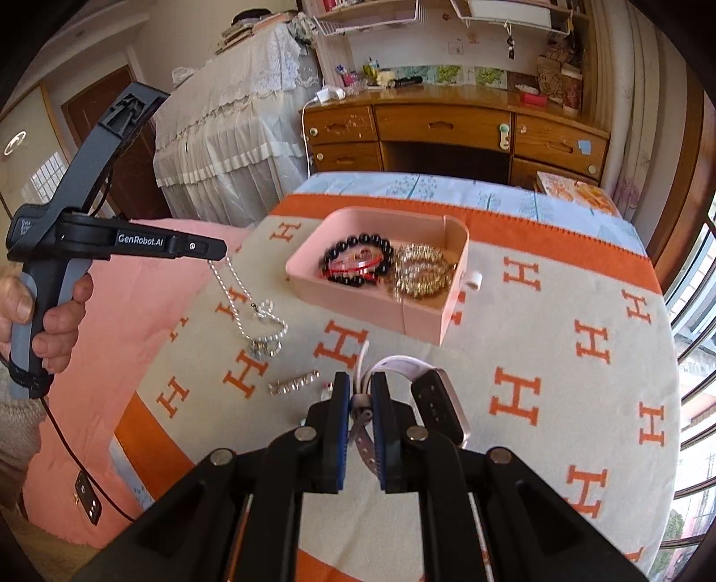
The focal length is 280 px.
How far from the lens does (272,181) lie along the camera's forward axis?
1.183 m

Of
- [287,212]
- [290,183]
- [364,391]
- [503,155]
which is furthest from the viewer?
[290,183]

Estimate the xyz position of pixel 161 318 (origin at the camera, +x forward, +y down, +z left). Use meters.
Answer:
(0.572, 0.025, 0.509)

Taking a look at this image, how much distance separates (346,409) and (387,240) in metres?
0.268

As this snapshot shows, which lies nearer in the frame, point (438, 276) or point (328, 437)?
point (328, 437)

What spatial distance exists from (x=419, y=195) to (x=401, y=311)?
262mm

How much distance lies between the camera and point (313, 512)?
17.3cm

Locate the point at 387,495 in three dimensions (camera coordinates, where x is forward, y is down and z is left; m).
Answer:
(0.174, 0.143, -0.022)

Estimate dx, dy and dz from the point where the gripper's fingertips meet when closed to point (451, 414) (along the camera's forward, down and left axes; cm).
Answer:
(-1.7, 1.2, -4.1)

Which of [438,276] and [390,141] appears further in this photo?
[390,141]

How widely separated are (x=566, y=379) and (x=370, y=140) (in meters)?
1.032

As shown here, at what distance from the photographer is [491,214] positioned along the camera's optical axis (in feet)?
1.134

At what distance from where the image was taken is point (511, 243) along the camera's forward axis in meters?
0.305

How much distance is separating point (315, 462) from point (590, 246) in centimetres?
41.6

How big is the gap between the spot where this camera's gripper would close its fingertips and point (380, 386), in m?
0.023

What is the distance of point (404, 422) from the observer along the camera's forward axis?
86 millimetres

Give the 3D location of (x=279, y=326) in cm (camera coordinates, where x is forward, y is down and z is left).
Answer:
(29.9, 2.0, 9.0)

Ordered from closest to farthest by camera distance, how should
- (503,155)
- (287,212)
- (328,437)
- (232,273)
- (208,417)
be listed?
1. (328,437)
2. (208,417)
3. (232,273)
4. (287,212)
5. (503,155)

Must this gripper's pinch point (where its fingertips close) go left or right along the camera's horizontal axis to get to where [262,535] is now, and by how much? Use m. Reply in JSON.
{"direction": "left", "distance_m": 0.022}

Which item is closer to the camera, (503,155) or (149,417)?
(149,417)

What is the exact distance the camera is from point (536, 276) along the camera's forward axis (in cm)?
26.7

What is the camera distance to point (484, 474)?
0.207 ft

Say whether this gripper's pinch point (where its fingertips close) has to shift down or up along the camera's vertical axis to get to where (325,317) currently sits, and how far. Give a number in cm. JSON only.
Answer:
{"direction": "up", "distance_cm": 2.7}

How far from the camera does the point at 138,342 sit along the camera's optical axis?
538mm

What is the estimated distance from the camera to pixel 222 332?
0.312 meters

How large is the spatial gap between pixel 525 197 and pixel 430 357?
334mm

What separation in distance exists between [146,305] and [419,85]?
4.660 ft
